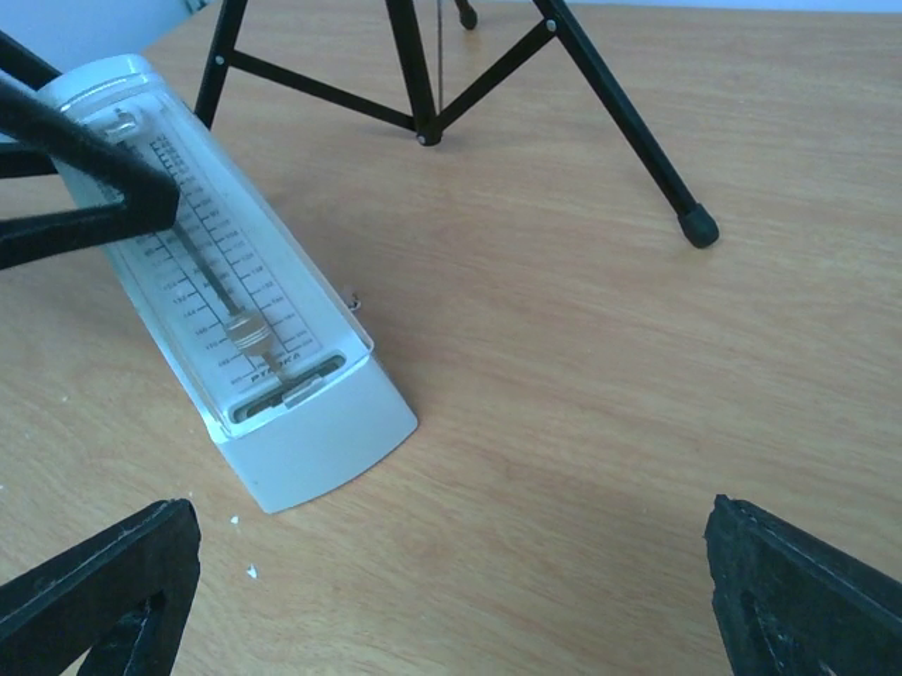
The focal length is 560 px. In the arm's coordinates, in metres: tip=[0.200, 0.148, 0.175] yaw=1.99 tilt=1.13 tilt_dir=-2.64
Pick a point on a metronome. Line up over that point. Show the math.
Metronome: pixel (238, 324)
Spot straight below the gripper: (519, 671)
Offset right in the image ~ -0.094 m
Offset up in the image ~ 0.104 m
Image right, in the arm's axes = (cos(yaw), sin(yaw)) = (cos(1.99), sin(1.99)) = (-0.407, 0.913)
Image up, in the arm's axes = (-sin(yaw), cos(yaw)) = (-0.913, -0.407)
Move = offset right * image right + offset up * image up = -0.094 * (-0.407, 0.913) + 0.104 * (-0.913, -0.407) = (-0.057, -0.128) m
Target = tip + move = (0.200, 0.148) + (-0.057, -0.128) = (0.143, 0.020) m
Distance to move = sqrt((-0.057)**2 + (-0.128)**2) = 0.140 m
Already lined up (within 0.02 m)? 0.140 >= 0.02, so no
